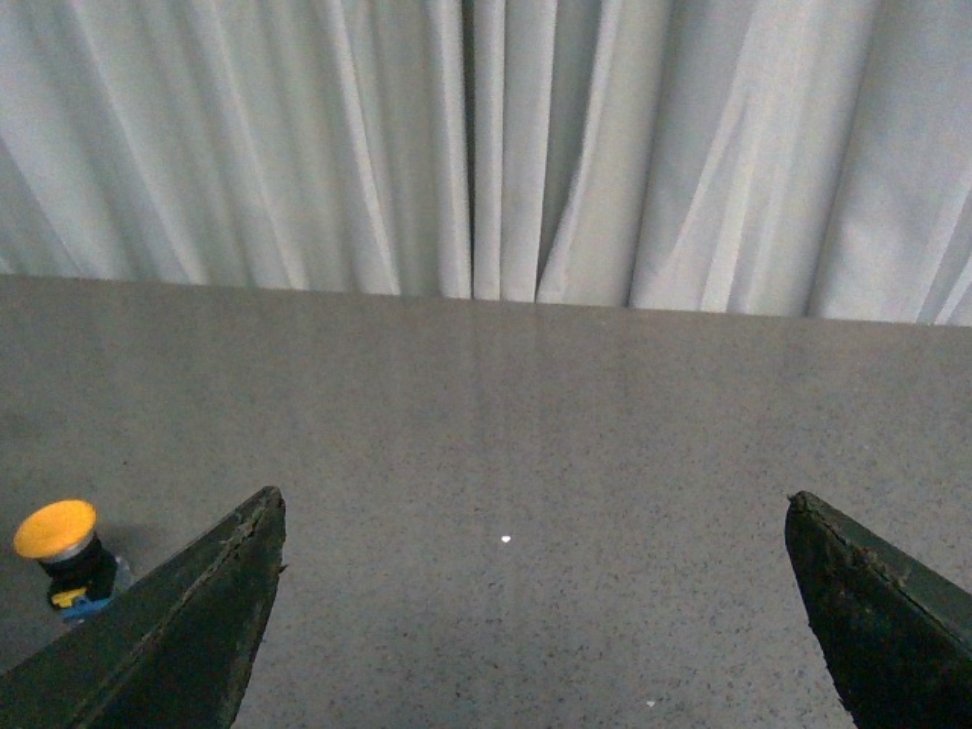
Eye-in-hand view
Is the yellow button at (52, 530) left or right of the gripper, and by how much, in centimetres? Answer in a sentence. The left-right offset of the yellow button at (52, 530) with respect to the end effector is 24.1 cm to the left.
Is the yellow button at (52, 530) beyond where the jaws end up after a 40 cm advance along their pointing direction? No.
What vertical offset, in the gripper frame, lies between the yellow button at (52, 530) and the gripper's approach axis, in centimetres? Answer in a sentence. For the arm to point straight at the yellow button at (52, 530), its up/down shift in the gripper's own frame is 16.5 cm down.
